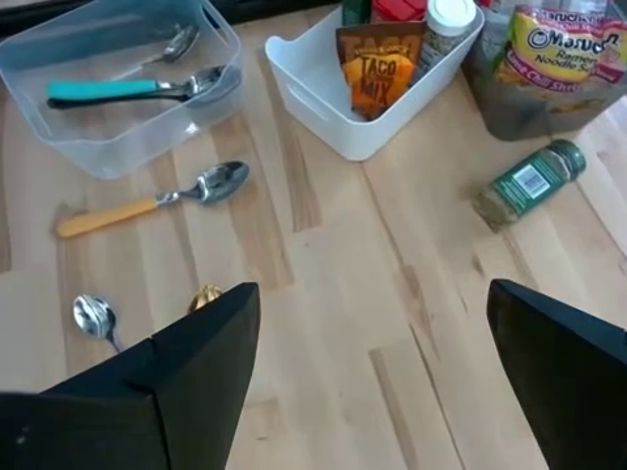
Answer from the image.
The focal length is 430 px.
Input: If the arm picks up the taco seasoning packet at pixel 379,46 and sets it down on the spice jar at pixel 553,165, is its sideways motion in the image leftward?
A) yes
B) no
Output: B)
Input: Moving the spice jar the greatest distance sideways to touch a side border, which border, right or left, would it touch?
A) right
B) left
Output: B)
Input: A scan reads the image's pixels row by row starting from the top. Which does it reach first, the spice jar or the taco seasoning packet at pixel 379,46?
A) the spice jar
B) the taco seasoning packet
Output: B)
